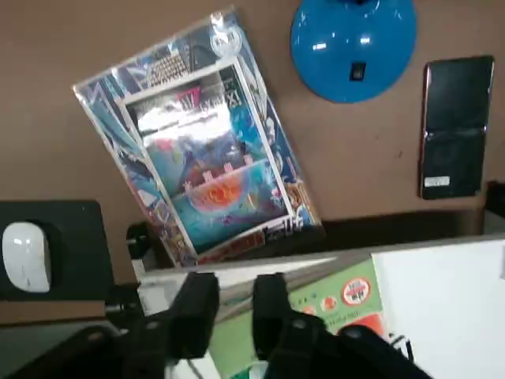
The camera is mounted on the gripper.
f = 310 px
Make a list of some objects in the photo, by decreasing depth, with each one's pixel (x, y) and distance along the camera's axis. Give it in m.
1. black mouse pad: [74, 231]; 0.425 m
2. white computer mouse: [24, 245]; 0.412 m
3. black foldable smartphone: [457, 95]; 0.354 m
4. colorful packaged book: [190, 123]; 0.351 m
5. blue round lamp base: [343, 50]; 0.344 m
6. green booklet: [344, 297]; 0.286 m

